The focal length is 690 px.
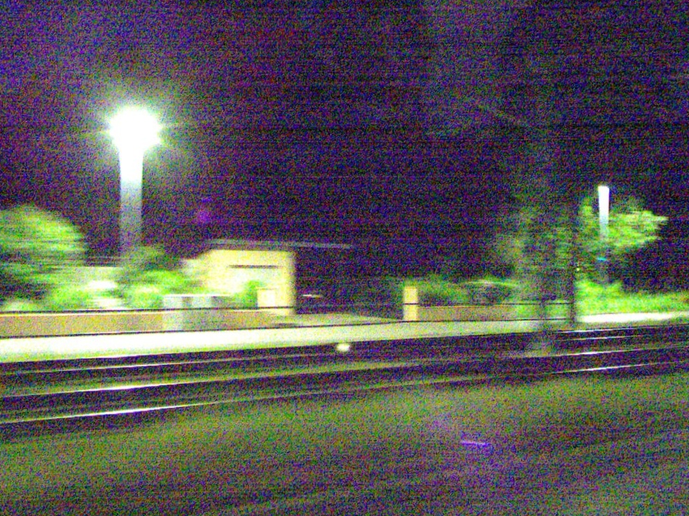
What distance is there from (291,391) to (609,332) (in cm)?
1179

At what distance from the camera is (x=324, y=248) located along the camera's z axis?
3278 centimetres

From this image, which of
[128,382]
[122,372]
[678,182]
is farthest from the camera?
[678,182]

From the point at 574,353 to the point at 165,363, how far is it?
7.46 metres

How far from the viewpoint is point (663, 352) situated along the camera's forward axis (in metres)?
14.4

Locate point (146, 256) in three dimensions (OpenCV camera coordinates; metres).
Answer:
(-8.27, -0.08, 28.33)

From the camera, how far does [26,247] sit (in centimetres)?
2083

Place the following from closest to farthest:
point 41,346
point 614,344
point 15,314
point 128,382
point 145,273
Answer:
1. point 128,382
2. point 41,346
3. point 614,344
4. point 15,314
5. point 145,273

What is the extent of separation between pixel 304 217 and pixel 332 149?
4762 millimetres

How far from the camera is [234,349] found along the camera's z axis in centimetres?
1340

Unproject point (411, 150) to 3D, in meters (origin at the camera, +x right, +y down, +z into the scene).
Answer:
(3.64, -5.72, 39.04)

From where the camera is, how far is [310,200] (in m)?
39.8

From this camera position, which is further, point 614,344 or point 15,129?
point 15,129

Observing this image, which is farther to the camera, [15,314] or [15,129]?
[15,129]

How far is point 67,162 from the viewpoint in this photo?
45101mm

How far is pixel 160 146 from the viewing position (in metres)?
43.6

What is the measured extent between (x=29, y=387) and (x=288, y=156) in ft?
97.3

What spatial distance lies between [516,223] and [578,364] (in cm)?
2861

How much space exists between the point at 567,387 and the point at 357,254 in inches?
1703

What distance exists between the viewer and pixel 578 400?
23.6 feet

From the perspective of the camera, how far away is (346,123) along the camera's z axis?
40.9m

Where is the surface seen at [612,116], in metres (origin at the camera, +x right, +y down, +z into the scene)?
(7.86, -4.02, 21.34)

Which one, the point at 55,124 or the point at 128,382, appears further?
the point at 55,124
